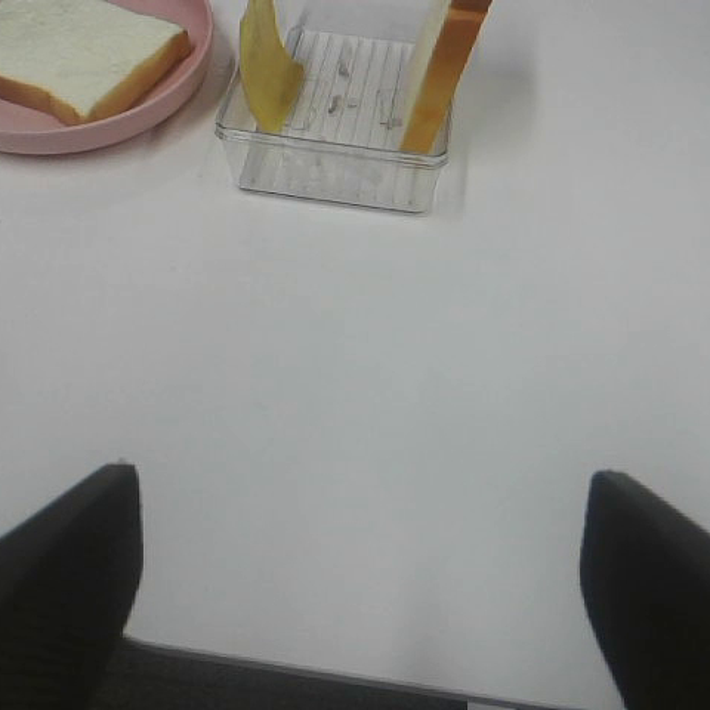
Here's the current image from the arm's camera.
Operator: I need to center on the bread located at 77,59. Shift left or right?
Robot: From what I can see, left.
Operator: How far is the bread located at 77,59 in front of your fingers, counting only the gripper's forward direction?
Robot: Looks like 39.9 cm.
